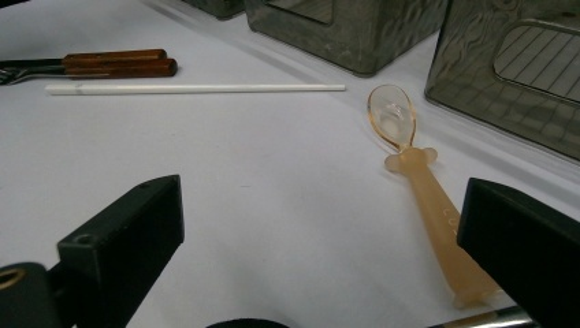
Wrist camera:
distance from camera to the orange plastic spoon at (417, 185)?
14.8 centimetres
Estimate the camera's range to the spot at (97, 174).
18.2 centimetres
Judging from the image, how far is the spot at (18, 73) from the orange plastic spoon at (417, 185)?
34.5 centimetres
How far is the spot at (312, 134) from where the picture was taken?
18.8 centimetres
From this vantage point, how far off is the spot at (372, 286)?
12.4 centimetres
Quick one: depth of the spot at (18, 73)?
26.8 centimetres
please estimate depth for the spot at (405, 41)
23.1 centimetres
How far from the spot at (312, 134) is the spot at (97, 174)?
13.5 centimetres
